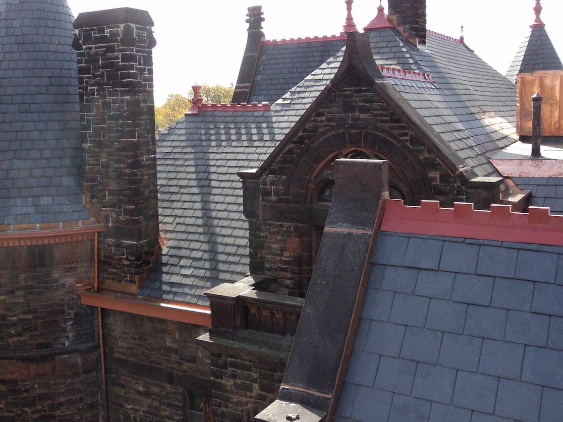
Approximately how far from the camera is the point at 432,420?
522cm

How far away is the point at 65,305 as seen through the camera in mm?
11767

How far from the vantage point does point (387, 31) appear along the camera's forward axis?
1376cm

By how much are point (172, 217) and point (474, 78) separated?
9.54 metres

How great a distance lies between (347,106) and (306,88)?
3.39 meters

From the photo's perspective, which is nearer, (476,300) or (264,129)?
(476,300)

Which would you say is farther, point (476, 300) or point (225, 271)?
point (225, 271)

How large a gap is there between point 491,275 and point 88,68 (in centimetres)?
898

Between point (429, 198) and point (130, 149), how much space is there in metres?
5.94

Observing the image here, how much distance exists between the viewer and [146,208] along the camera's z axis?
11.9 meters

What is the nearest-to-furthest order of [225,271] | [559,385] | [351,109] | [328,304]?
[559,385] → [328,304] → [351,109] → [225,271]

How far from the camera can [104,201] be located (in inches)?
467

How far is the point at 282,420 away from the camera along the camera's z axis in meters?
5.35

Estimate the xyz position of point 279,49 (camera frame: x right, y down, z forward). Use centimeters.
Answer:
(-7, -590, 2153)

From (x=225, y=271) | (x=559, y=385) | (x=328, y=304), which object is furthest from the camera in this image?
(x=225, y=271)

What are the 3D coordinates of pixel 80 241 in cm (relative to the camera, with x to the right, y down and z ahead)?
(-394, 58, 1182)

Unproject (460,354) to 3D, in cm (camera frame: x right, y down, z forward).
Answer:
(161, 128, 543)

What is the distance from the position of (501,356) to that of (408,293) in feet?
3.51

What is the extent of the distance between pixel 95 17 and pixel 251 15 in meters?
11.7

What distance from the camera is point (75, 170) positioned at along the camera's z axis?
39.7ft

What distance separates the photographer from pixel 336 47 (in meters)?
20.1

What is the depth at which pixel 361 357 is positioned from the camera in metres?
5.83
